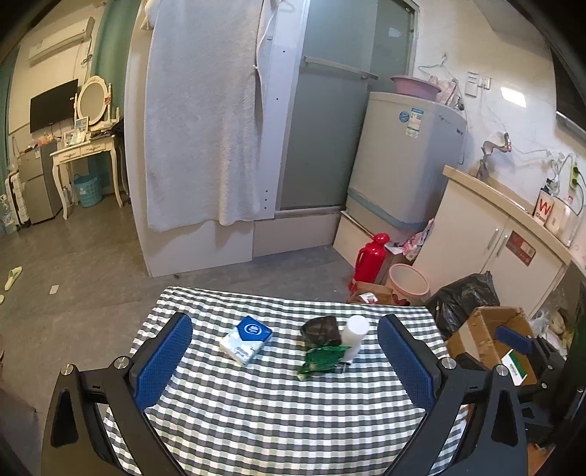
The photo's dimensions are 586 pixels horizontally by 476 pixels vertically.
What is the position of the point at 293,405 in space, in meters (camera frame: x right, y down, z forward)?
(0.013, 0.213, 0.260)

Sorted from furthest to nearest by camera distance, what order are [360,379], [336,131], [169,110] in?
1. [336,131]
2. [169,110]
3. [360,379]

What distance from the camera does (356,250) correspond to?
134.6 centimetres

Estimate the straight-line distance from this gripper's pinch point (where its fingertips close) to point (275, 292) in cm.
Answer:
104.4

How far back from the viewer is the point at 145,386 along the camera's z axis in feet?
0.198

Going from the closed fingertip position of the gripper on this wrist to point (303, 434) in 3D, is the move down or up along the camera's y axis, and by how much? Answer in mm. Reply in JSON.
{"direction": "down", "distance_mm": 206}

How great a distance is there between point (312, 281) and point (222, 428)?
1.071m

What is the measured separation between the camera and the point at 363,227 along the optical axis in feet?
4.117

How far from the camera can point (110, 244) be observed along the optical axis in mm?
1274

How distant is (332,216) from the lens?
56.36 inches

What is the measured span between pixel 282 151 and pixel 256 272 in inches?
26.28

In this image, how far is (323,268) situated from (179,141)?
104.4cm

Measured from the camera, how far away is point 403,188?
949 mm

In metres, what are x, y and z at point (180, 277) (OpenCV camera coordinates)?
(-0.567, 0.144, 1.142)

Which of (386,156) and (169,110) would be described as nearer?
(169,110)

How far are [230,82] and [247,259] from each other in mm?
947

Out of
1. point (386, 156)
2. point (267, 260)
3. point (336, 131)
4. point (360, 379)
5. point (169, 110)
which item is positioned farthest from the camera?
point (267, 260)

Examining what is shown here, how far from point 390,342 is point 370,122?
1.265 m

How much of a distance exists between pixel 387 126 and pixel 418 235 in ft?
1.887

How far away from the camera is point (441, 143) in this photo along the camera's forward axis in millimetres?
788

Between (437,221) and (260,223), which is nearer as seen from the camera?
(437,221)

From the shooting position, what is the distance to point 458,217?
79.6cm

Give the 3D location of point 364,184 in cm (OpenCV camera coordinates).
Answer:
(45.0, -37.4, 117.4)

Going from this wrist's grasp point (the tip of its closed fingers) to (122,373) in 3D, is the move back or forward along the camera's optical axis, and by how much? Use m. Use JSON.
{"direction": "back", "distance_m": 0.073}

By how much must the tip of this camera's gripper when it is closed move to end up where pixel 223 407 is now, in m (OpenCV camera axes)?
(-0.082, 0.176, 0.113)

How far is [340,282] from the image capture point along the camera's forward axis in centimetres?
128.1

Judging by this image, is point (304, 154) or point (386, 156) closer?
point (386, 156)
